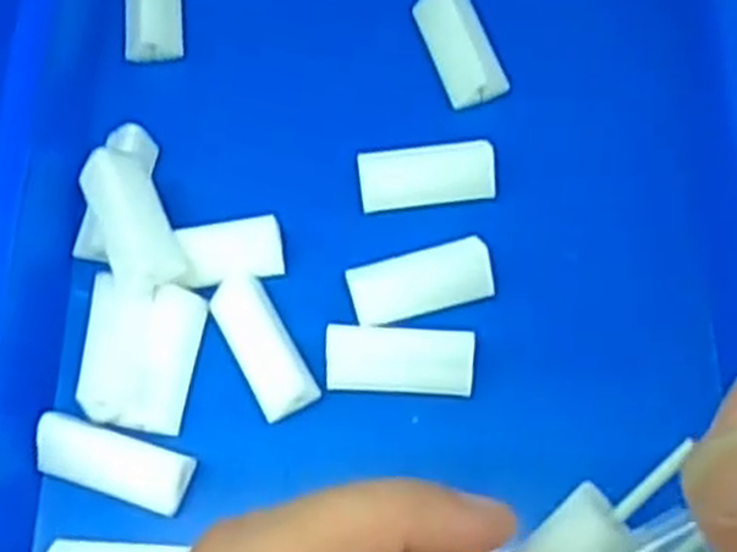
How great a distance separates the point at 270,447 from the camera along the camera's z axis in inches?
11.53

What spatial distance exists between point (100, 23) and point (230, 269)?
122mm

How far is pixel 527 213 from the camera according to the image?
31.9 centimetres

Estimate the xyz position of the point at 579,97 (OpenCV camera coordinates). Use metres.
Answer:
(0.075, -0.063, 0.330)

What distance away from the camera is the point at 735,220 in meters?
0.292

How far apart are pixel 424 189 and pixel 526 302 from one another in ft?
0.173

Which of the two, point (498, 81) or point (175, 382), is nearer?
point (175, 382)

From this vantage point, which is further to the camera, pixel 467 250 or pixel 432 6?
pixel 432 6

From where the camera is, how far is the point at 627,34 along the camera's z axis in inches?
13.03

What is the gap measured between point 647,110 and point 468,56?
0.065m

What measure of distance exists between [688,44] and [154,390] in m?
0.212

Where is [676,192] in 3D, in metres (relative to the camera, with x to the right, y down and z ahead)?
(0.101, -0.027, 0.306)

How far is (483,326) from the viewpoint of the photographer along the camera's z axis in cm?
30.2

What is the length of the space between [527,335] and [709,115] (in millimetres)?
96

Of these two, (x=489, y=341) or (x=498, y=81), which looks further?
(x=498, y=81)

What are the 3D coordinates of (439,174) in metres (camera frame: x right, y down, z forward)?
(0.024, -0.035, 0.320)

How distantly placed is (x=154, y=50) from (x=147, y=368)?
0.401ft

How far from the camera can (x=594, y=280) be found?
0.302 meters

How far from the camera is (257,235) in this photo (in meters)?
0.307

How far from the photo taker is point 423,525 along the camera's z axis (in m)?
0.154

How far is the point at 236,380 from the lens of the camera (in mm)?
300
